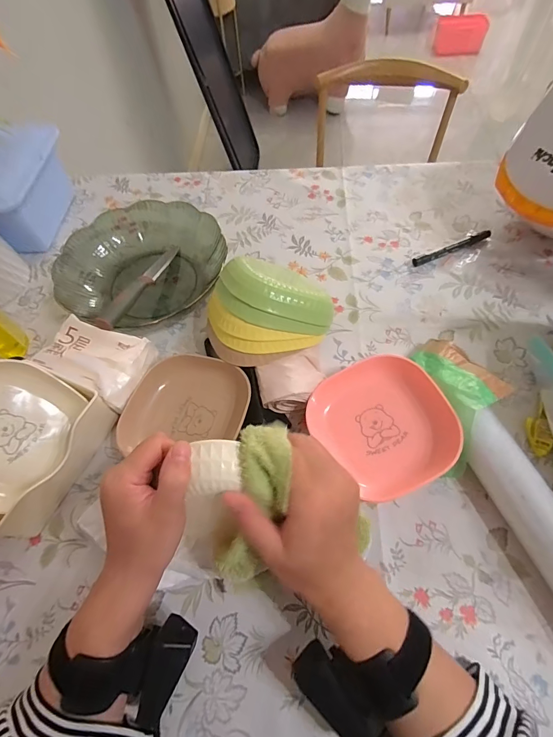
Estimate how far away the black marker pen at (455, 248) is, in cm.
54.2
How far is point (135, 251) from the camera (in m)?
0.502
